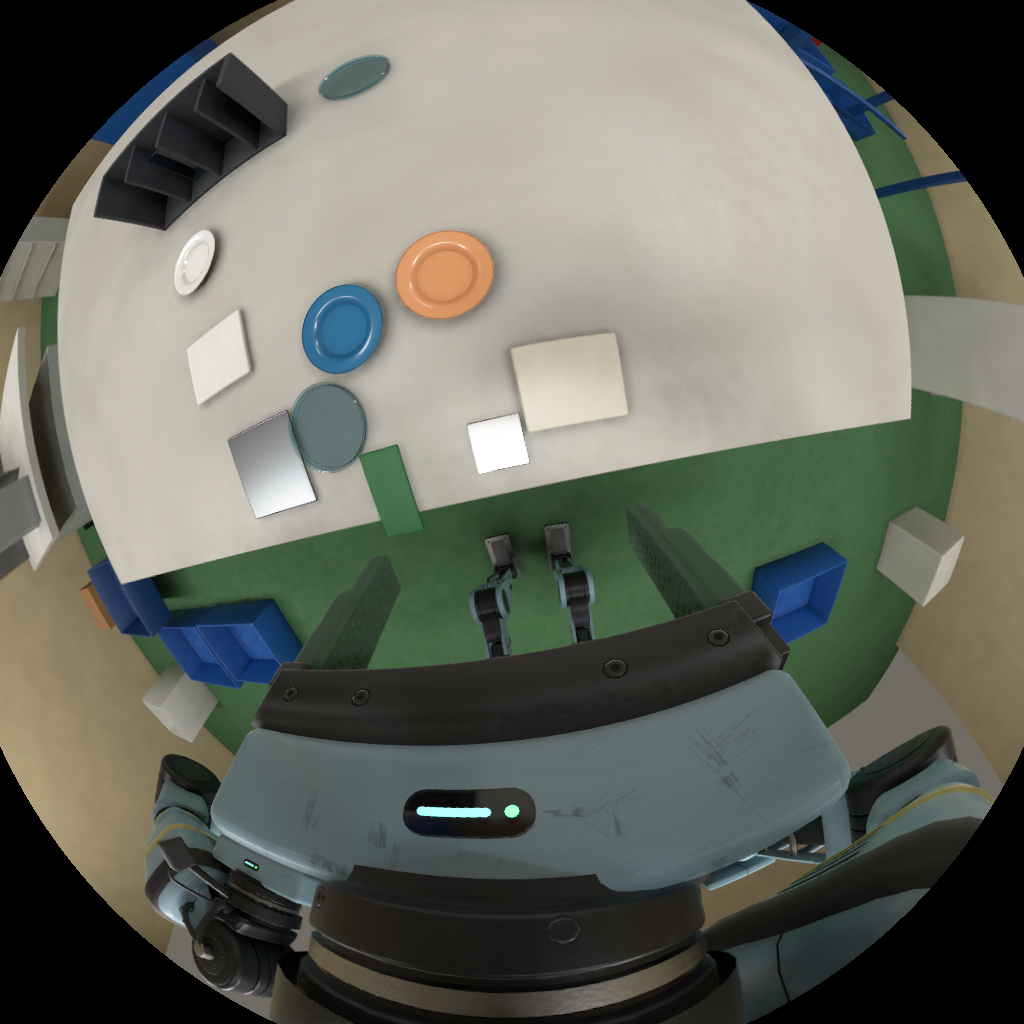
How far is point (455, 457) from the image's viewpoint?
35.9 cm

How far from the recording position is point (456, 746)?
1.80 inches

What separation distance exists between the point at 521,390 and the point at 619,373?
0.103m

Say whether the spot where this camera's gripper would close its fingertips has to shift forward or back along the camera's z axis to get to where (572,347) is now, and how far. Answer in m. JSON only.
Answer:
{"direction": "forward", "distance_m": 0.154}

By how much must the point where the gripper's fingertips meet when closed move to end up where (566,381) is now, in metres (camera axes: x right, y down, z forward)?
(0.057, -0.148, 0.167)

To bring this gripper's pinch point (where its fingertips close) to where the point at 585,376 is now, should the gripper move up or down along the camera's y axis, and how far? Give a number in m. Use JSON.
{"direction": "up", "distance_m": 0.153}

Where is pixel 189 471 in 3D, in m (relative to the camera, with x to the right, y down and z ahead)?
(-0.499, -0.063, 0.354)

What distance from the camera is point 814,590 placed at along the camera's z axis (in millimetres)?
1412

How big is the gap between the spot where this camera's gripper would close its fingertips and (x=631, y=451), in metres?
0.259

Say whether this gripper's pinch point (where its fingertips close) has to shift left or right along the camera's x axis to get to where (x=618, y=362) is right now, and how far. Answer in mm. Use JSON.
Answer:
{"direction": "right", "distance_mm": 110}

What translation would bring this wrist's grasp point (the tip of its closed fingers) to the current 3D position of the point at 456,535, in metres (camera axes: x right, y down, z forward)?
(-0.210, 0.072, 1.134)

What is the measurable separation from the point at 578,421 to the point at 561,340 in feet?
0.279

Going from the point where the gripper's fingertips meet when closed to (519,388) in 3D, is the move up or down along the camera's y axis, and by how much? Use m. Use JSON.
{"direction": "up", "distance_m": 0.140}

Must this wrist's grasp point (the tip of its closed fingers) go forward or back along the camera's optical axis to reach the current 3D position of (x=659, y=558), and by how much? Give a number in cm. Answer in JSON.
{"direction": "back", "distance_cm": 4.3}

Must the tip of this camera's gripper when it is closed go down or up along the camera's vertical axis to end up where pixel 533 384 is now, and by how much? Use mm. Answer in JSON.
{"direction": "up", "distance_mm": 144}

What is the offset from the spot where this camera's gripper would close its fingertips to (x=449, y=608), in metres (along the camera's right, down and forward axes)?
(-0.270, 0.403, 1.271)

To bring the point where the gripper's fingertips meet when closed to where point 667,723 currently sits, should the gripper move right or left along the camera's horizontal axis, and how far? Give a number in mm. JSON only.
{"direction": "right", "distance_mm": 25}

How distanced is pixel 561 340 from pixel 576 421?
0.084 m

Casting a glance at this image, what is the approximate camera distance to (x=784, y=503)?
1.243 metres

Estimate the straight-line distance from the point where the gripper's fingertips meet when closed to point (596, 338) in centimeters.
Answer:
25.7
